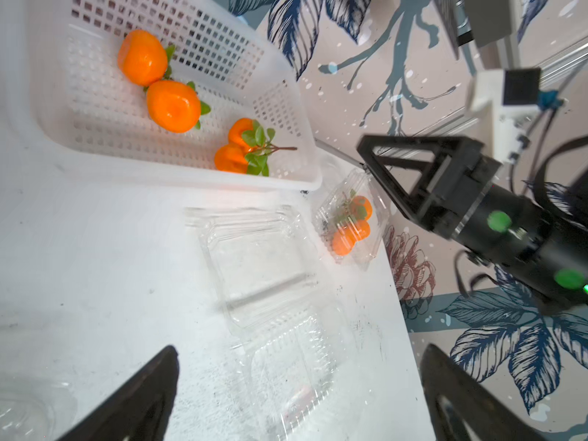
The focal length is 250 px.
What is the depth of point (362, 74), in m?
0.541
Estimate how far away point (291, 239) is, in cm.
46.9
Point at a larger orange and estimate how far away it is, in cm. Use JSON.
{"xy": [171, 98], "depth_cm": 30.8}
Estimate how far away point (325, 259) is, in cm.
52.4
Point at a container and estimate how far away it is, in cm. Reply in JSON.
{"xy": [88, 109], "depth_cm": 28.7}
